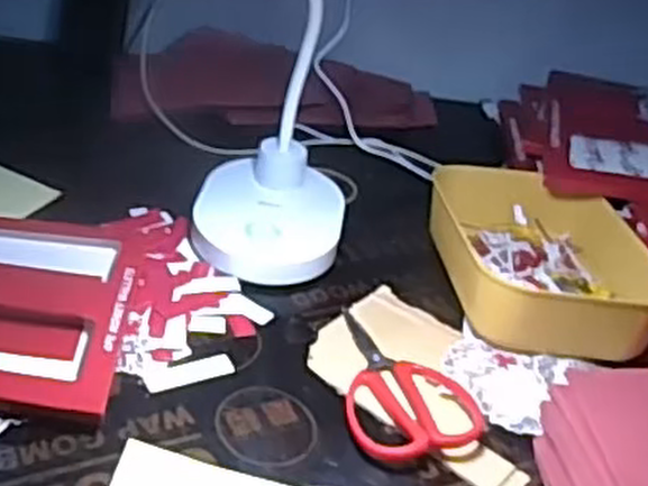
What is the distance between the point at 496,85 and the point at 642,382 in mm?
494

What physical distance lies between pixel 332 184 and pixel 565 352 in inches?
9.24

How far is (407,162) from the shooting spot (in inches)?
30.91

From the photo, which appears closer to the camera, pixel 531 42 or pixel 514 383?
pixel 514 383

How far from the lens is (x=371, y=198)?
816mm

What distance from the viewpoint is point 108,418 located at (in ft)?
1.75

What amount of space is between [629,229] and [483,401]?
0.664 feet

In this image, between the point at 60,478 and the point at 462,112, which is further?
the point at 462,112

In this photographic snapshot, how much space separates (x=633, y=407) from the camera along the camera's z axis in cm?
53.9

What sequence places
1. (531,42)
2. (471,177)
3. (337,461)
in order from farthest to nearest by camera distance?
1. (531,42)
2. (471,177)
3. (337,461)

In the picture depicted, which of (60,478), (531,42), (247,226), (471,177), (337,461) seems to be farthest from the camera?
(531,42)

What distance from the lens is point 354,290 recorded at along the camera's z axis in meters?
0.69

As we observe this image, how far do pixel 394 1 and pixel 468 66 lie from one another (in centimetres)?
11.0

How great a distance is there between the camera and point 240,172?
739mm

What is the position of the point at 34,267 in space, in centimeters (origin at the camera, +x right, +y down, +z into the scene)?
(-21.8, 1.9, 63.7)

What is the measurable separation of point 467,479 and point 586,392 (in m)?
0.09

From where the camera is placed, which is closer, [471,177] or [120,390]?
[120,390]

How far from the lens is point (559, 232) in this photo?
77.0 cm

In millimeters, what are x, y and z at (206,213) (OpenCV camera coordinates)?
(-95, -23, 691)

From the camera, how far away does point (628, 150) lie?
77.9cm

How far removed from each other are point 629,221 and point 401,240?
0.579ft

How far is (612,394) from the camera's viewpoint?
0.55 metres

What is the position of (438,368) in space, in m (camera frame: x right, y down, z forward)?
(0.074, 0.083, 0.615)
